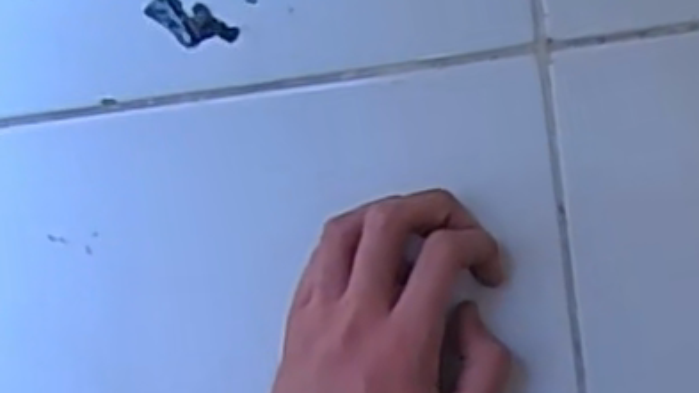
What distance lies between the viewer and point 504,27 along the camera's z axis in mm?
504

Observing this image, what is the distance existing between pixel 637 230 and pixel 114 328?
0.811ft

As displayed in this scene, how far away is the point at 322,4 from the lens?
519mm

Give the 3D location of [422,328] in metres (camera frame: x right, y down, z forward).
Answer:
(0.030, 0.055, 0.470)

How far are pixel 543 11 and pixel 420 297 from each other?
0.455 ft

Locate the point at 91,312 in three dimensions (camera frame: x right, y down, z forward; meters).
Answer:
(-0.122, 0.055, 0.544)

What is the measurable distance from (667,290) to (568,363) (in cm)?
5.4

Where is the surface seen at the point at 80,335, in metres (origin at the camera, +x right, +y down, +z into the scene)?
(-0.128, 0.066, 0.545)

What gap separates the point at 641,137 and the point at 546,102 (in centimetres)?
4.4

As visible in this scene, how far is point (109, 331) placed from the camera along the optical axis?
0.544 meters

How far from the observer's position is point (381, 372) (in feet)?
1.533

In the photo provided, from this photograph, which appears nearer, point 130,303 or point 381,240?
point 381,240

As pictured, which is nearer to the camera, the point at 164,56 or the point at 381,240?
the point at 381,240

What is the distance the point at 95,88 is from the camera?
543mm

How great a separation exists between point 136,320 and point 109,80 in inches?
4.50

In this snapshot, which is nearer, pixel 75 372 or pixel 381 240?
pixel 381 240

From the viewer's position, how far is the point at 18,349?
55.0 cm

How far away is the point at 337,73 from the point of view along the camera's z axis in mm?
520

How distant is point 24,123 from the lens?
0.548m

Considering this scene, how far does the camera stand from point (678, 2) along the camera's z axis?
48.9cm

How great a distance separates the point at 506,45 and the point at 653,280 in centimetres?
12.2
